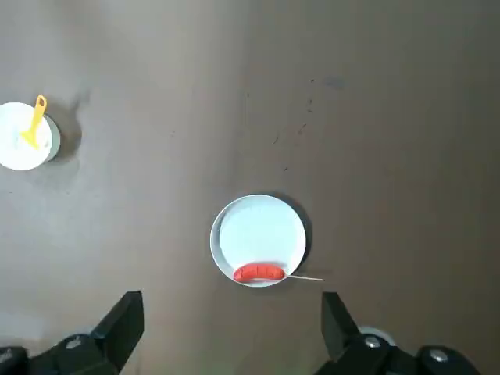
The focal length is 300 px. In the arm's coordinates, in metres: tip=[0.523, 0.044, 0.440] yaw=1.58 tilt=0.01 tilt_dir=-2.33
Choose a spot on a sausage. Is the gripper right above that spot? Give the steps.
Sausage: pixel (251, 271)
Spot straight below the gripper: (248, 192)
Error right in the picture ≈ 0.004 m
Error up in the picture ≈ -0.150 m
Picture right, in the arm's axes = (cos(yaw), sin(yaw)) = (cos(1.58), sin(1.58)) = (-0.009, 1.000)
Picture up, in the arm's axes = (-sin(yaw), cos(yaw)) = (-1.000, -0.009)
Move = error right × picture right + error up × picture up = 0.004 × (-0.009, 1.000) + (-0.150) × (-1.000, -0.009) = (0.150, 0.005) m
New position = tip + move = (0.523, 0.044) + (0.150, 0.005) = (0.673, 0.049) m
Distance to move = √(0.150² + 0.005²) = 0.150 m
Lined up (within 0.02 m)? 0.150 ≥ 0.02, so no
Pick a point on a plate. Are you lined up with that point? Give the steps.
Plate: pixel (258, 228)
Spot straight below the gripper: (248, 192)
Error right in the picture ≈ 0.017 m
Error up in the picture ≈ -0.071 m
Picture right, in the arm's axes = (cos(yaw), sin(yaw)) = (cos(1.58), sin(1.58)) = (-0.009, 1.000)
Picture up, in the arm's axes = (-sin(yaw), cos(yaw)) = (-1.000, -0.009)
Move = error right × picture right + error up × picture up = 0.017 × (-0.009, 1.000) + (-0.071) × (-1.000, -0.009) = (0.071, 0.018) m
New position = tip + move = (0.523, 0.044) + (0.071, 0.018) = (0.594, 0.062) m
Distance to move = √(0.071² + 0.018²) = 0.073 m
Lined up (within 0.02 m)? 0.073 ≥ 0.02, so no
